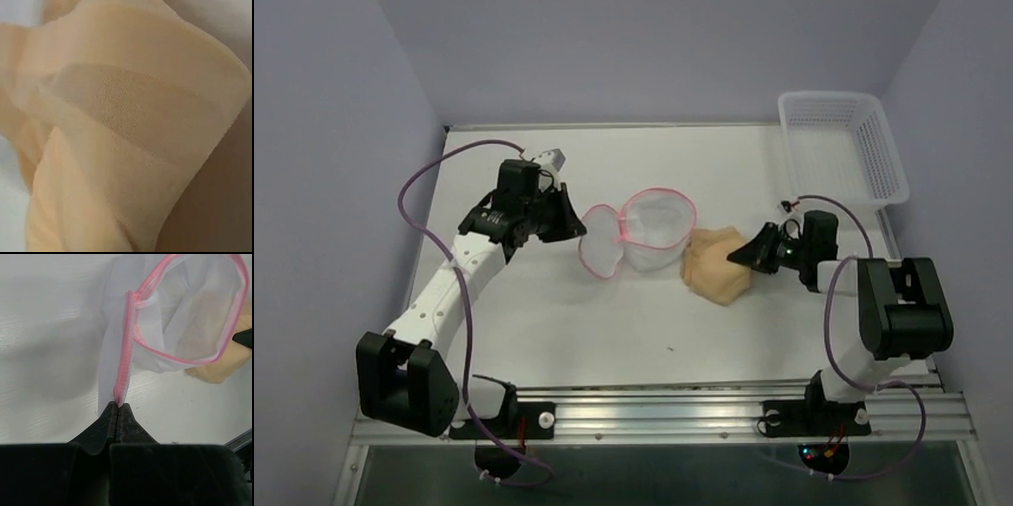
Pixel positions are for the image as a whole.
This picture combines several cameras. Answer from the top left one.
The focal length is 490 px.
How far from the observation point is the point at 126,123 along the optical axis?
116 mm

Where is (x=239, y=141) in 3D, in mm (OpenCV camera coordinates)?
(36, 5, 156)

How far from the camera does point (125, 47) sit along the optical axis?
121mm

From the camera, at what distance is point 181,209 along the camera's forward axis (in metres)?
0.18

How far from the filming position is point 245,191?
0.506 ft

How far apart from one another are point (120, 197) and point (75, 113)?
0.91 inches

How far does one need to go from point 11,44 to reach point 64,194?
78 millimetres

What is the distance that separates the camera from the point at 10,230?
312mm

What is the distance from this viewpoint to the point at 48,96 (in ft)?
0.41

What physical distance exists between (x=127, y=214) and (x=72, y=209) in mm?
14

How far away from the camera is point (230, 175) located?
159 millimetres

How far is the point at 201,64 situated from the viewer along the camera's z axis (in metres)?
0.12

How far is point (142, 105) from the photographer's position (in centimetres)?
11.8

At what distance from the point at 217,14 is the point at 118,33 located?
0.06 meters

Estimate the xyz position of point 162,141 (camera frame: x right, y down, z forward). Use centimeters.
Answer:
(0.9, 0.4, 11.7)

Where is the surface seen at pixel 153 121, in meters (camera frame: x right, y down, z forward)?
(0.007, -0.001, 0.117)
